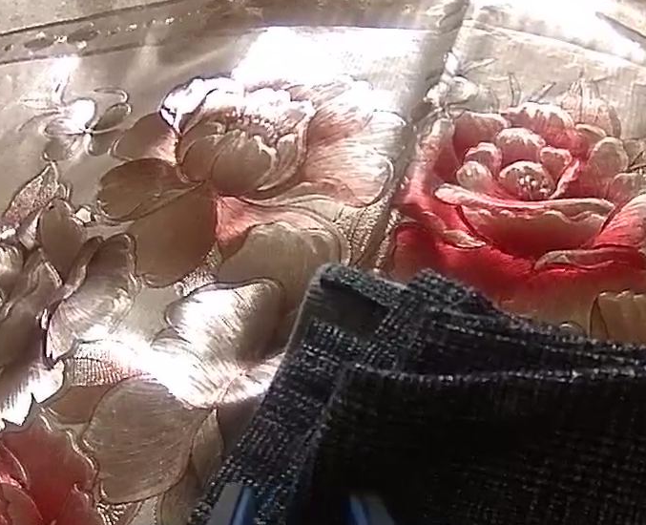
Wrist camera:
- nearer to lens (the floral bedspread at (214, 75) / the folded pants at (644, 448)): folded pants
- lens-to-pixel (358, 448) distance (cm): 12.8
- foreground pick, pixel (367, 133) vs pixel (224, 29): pixel (367, 133)
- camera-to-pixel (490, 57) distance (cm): 26.1
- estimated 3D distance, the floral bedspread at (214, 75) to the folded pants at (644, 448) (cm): 22.8
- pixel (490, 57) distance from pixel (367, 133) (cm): 5.9
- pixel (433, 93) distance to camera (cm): 25.5
